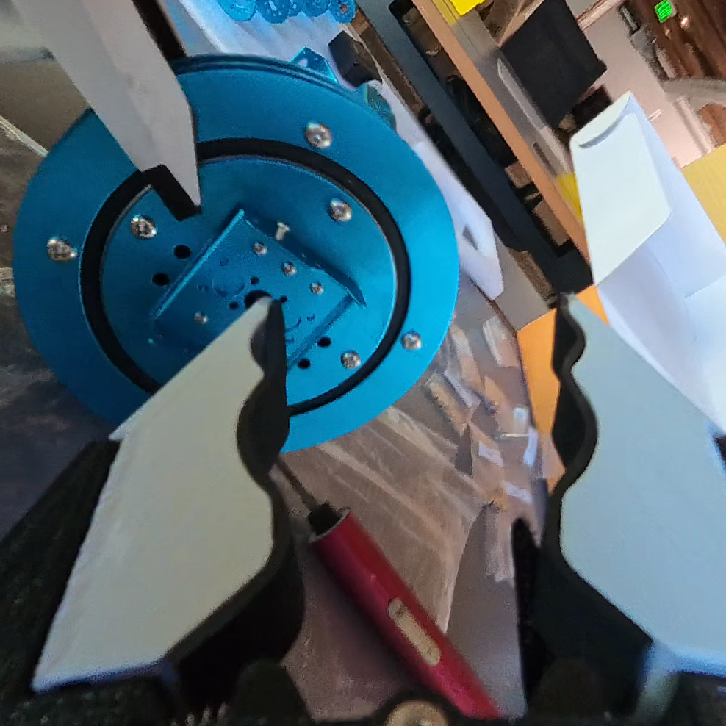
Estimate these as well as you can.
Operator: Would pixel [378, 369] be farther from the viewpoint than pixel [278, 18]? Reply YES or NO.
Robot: NO
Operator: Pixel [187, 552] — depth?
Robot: 0.076 m
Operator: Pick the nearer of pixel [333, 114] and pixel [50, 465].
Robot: pixel [333, 114]
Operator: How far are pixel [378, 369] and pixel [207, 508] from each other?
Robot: 0.118 m
